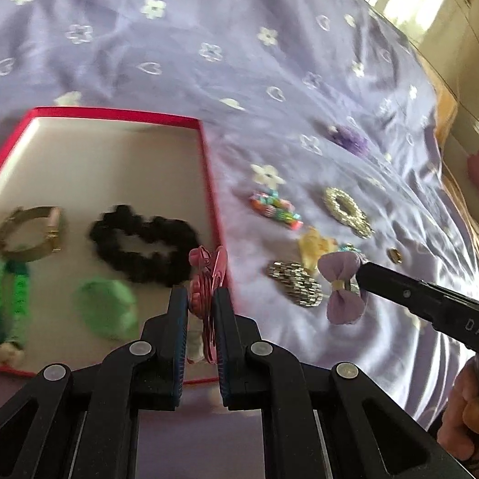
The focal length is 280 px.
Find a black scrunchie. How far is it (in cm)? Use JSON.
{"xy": [172, 270], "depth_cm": 20.2}
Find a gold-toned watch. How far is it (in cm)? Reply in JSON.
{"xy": [51, 245], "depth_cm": 19.1}
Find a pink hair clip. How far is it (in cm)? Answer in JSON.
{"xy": [210, 265], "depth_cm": 13.9}
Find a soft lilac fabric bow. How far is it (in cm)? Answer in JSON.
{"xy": [339, 265], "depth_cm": 16.0}
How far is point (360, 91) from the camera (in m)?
0.556
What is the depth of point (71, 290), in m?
0.184
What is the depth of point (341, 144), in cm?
46.6
